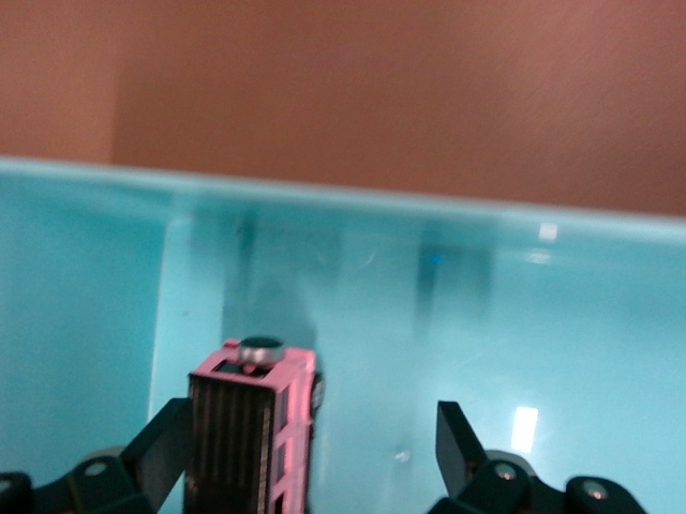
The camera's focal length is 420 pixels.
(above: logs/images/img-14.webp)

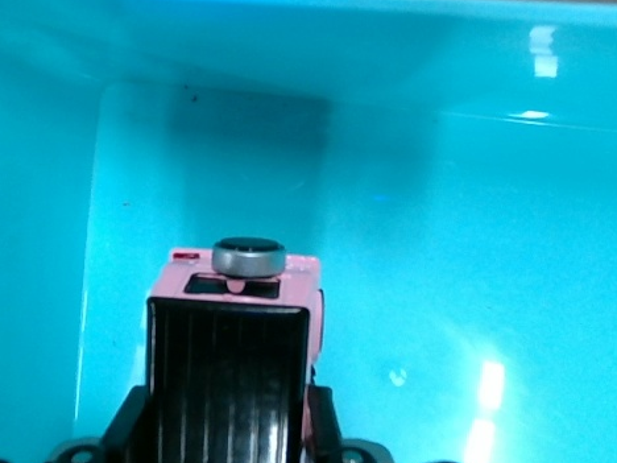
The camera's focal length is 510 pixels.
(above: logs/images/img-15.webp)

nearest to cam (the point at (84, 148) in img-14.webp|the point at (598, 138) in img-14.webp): point at (598, 138) in img-14.webp
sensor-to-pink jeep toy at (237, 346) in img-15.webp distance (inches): 5.6
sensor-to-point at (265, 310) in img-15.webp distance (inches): 5.5
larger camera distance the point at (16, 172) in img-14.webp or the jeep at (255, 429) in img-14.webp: jeep at (255, 429) in img-14.webp
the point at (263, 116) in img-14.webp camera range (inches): 9.0
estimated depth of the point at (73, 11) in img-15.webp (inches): 5.5
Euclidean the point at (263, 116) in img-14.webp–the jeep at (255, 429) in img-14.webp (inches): 6.4
